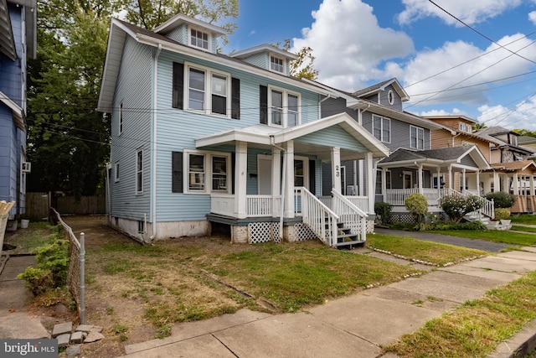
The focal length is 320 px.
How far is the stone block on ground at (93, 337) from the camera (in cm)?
340.4
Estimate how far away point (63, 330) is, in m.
3.48
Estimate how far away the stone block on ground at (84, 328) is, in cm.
355.7
